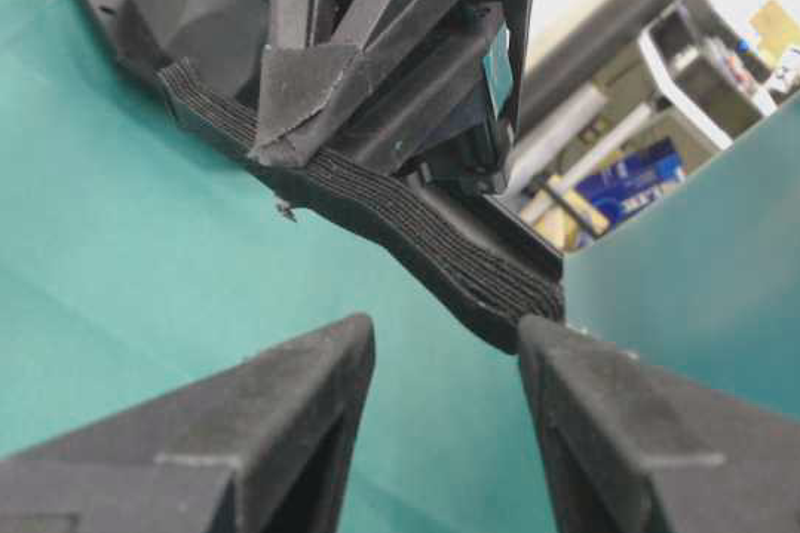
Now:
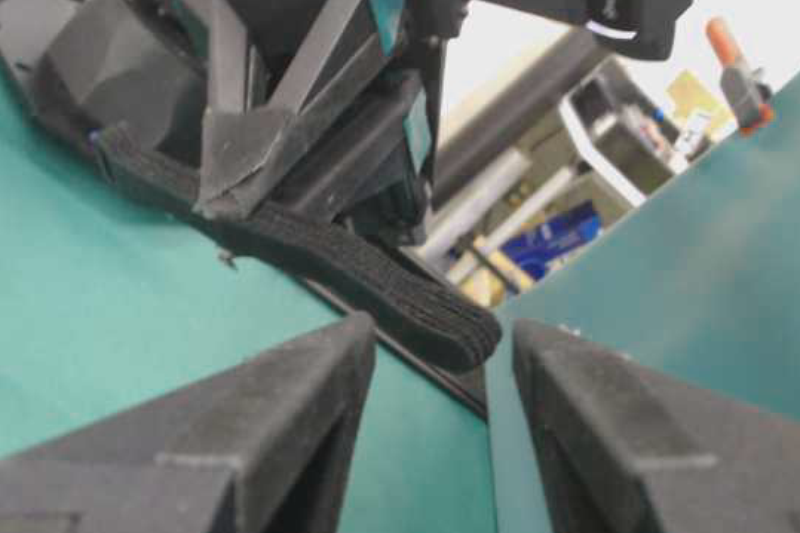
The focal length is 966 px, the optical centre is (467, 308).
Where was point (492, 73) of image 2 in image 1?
[569, 5]
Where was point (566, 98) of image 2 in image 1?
[646, 30]
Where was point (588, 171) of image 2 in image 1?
[668, 107]
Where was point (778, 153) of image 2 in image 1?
out of view
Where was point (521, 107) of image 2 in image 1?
[599, 41]
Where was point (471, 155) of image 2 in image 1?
[546, 90]
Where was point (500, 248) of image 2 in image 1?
[575, 187]
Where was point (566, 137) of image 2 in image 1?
[645, 71]
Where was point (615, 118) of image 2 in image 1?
[697, 51]
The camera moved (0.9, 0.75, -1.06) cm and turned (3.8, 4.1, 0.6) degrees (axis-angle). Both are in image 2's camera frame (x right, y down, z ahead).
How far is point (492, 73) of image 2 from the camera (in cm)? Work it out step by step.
Same point in image 1: (569, 5)
Lens distortion: small
Corrected for the turn = (569, 5) rotated by (-3.8, -4.1, -0.6) degrees = (495, 75)
Parallax in x = 495 − 492 = 3 px, too small to triangulate
Estimated depth ≈ 236.3 cm
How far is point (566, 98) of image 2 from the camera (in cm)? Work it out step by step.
Same point in image 1: (646, 30)
Lens distortion: small
Corrected for the turn = (646, 30) rotated by (-3.8, -4.1, -0.6) degrees = (570, 99)
Parallax in x = 570 − 566 = 4 px, too small to triangulate
Estimated depth ≈ 235.5 cm
